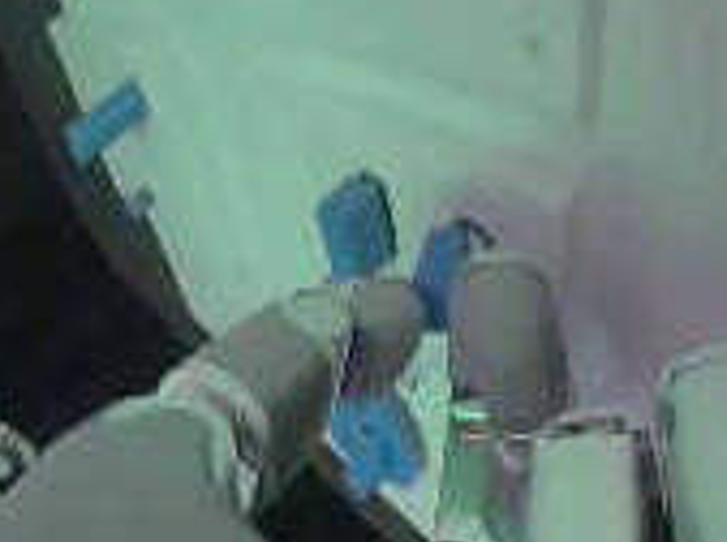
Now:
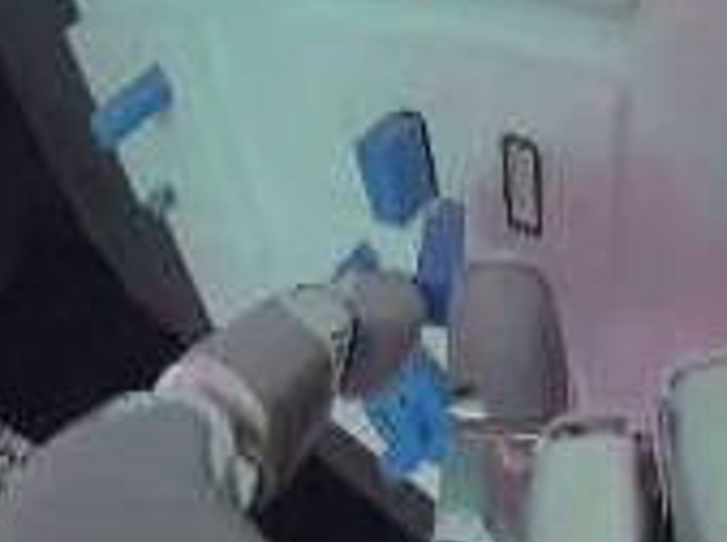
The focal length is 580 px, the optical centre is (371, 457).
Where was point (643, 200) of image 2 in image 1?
[590, 290]
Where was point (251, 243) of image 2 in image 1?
[225, 254]
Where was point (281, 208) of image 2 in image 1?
[253, 230]
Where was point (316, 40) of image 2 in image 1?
[284, 87]
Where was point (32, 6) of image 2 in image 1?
out of view
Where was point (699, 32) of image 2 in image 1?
[651, 144]
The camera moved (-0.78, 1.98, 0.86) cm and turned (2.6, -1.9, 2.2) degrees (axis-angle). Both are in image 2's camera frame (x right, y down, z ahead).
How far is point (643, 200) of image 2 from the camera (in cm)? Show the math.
Same point in image 1: (590, 290)
Lens distortion: too large to triangulate
Depth by eye ≈ 12.0 cm
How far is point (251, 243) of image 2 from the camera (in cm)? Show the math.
Same point in image 1: (225, 254)
Lens distortion: too large to triangulate
Depth by eye ≈ 28.7 cm
